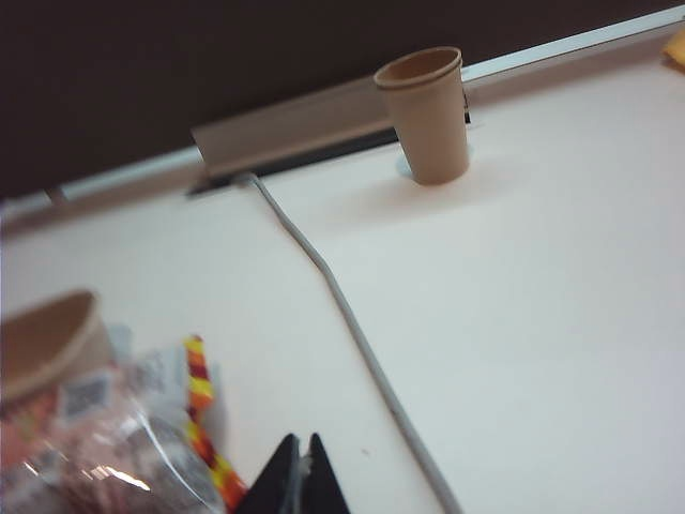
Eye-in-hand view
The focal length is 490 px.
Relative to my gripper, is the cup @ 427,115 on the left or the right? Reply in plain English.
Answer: With the gripper as reference, the cup @ 427,115 sits to the right.
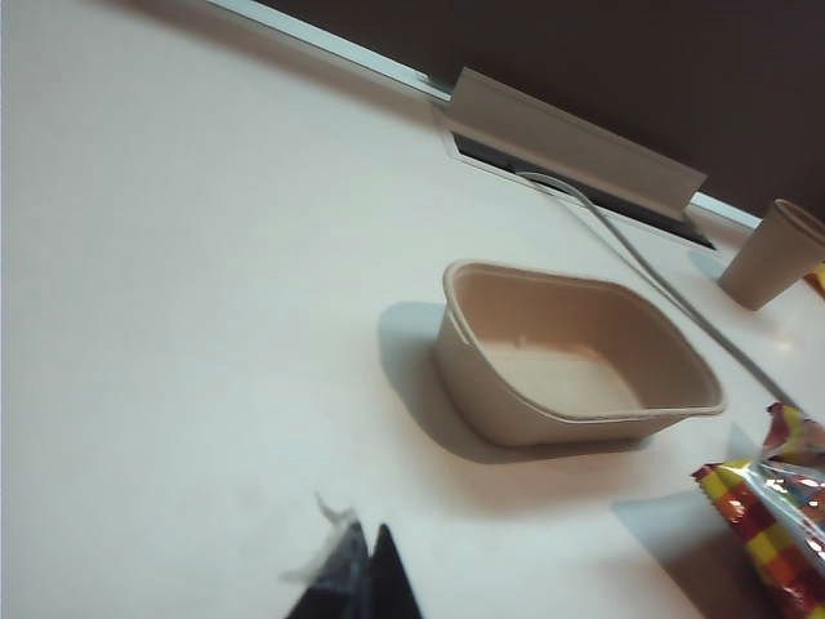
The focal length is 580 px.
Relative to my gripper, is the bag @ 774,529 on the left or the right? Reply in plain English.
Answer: With the gripper as reference, the bag @ 774,529 sits to the right.
